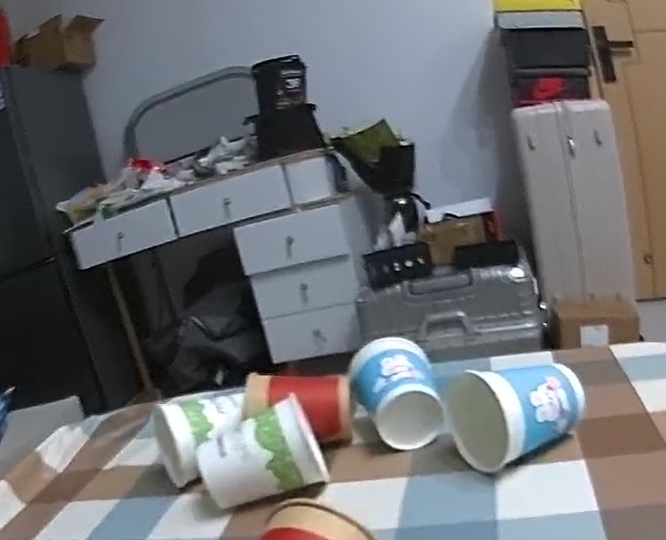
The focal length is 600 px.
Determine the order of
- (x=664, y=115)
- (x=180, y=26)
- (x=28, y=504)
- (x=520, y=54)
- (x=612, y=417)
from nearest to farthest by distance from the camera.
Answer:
1. (x=612, y=417)
2. (x=28, y=504)
3. (x=520, y=54)
4. (x=664, y=115)
5. (x=180, y=26)

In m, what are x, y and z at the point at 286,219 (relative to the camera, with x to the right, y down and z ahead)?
(-0.139, -0.156, 1.796)

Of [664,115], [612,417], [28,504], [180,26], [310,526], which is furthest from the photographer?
[180,26]

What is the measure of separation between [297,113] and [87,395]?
48.75 inches

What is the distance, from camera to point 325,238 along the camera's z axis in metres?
1.783

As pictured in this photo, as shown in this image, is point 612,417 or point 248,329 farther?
point 248,329

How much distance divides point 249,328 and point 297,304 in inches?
10.54

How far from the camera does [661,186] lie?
6.264 feet

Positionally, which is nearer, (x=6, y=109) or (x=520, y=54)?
(x=520, y=54)

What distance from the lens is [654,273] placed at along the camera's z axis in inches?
77.41

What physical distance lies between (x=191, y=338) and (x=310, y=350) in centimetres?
42.5

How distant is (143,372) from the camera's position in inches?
85.22

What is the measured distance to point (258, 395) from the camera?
464mm

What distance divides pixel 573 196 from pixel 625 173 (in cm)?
55.3

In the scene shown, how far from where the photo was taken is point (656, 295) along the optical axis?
6.500ft

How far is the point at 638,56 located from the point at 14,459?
2148 millimetres

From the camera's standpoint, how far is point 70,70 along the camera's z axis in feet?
7.364

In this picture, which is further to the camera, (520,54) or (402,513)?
(520,54)

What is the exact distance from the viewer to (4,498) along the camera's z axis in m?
0.484

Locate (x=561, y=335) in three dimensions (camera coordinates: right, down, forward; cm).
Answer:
(58.7, 14.8, 145.8)

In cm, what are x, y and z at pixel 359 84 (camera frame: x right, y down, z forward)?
(8.9, -68.3, 209.5)

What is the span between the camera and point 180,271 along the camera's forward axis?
2.345 metres

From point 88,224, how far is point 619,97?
1864 mm
